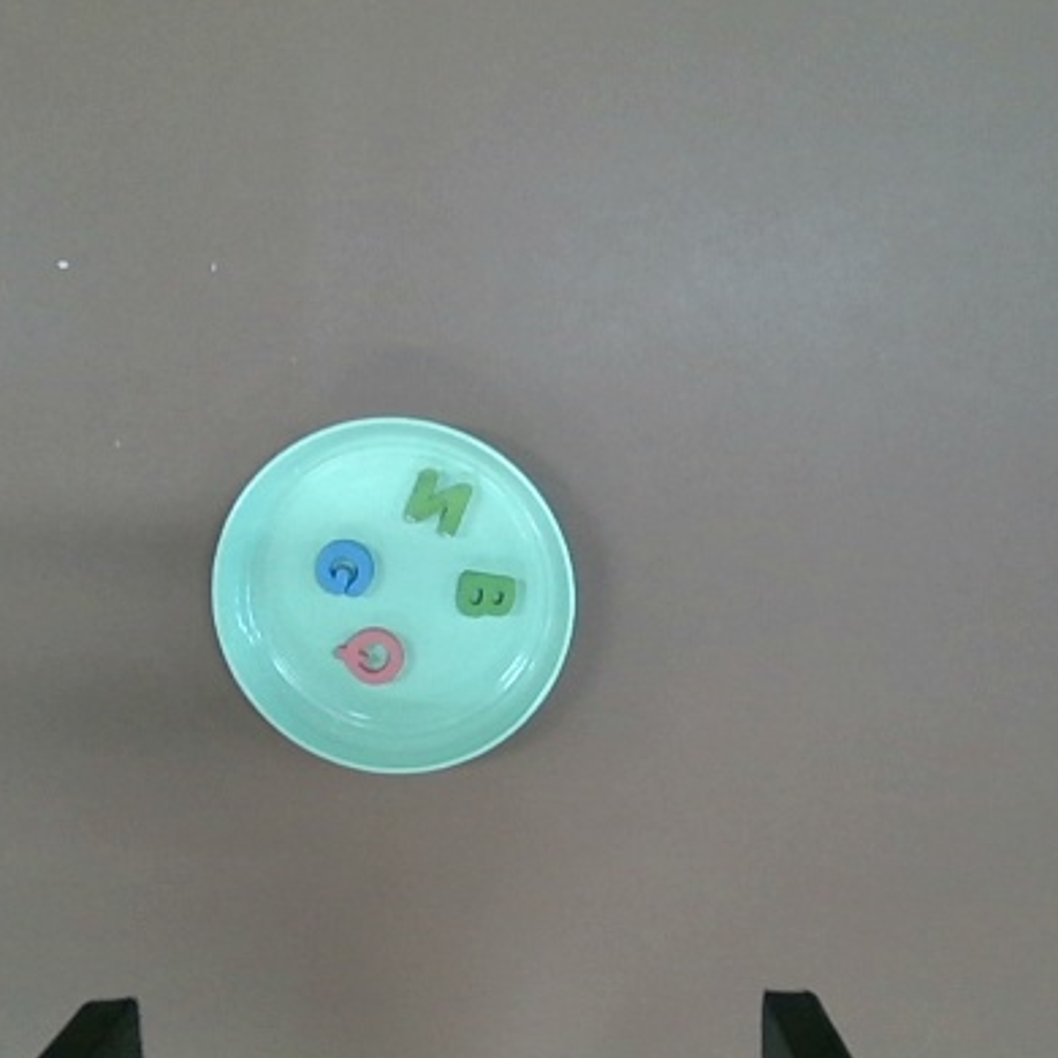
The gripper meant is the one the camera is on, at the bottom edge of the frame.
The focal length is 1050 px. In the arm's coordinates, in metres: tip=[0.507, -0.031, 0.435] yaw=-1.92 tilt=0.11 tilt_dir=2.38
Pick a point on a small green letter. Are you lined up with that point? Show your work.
Small green letter: pixel (427, 503)
Spot straight below the gripper: (526, 572)
Offset right in the picture ≈ -0.054 m
Offset up in the picture ≈ 0.039 m
Picture right, in the arm's axes = (cos(yaw), sin(yaw)) = (cos(-1.92), sin(-1.92)) = (-0.342, -0.940)
Picture up, in the arm's axes = (-sin(yaw), cos(yaw)) = (0.940, -0.342)
Move = offset right * picture right + offset up * picture up = -0.054 * (-0.342, -0.940) + 0.039 * (0.940, -0.342) = (0.055, 0.037) m
New position = tip + move = (0.507, -0.031) + (0.055, 0.037) = (0.562, 0.006) m
Length of the move = sqrt(0.055^2 + 0.037^2) = 0.066 m
Lined up (within 0.02 m)? 0.066 >= 0.02, so no
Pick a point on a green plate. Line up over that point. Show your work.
Green plate: pixel (392, 560)
Spot straight below the gripper: (526, 572)
Offset right in the picture ≈ -0.075 m
Offset up in the picture ≈ 0.008 m
Picture right, in the arm's axes = (cos(yaw), sin(yaw)) = (cos(-1.92), sin(-1.92)) = (-0.342, -0.940)
Picture up, in the arm's axes = (-sin(yaw), cos(yaw)) = (0.940, -0.342)
Move = offset right * picture right + offset up * picture up = -0.075 * (-0.342, -0.940) + 0.008 * (0.940, -0.342) = (0.033, 0.068) m
New position = tip + move = (0.507, -0.031) + (0.033, 0.068) = (0.540, 0.037) m
Length of the move = sqrt(0.033^2 + 0.068^2) = 0.076 m
Lined up before moving (within 0.02 m)? 0.076 >= 0.02, so no
